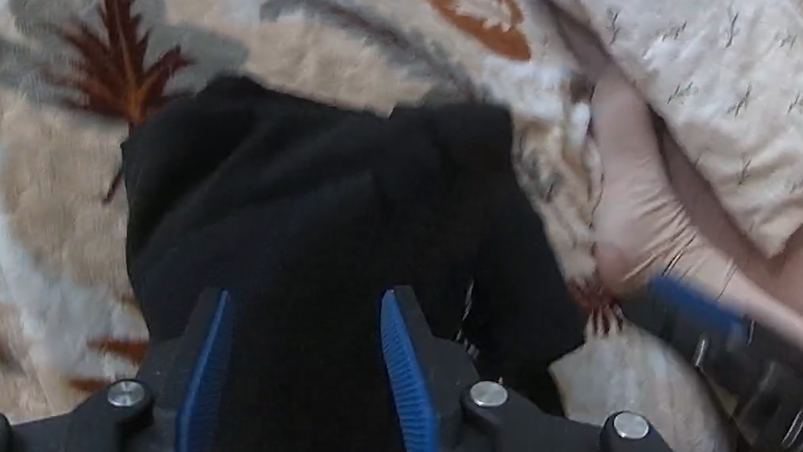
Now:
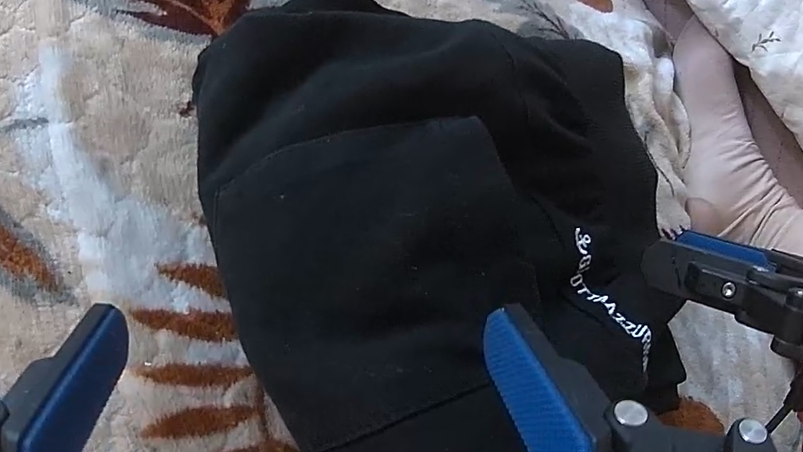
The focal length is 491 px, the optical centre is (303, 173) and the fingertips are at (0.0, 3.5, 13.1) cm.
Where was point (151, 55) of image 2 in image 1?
[76, 144]
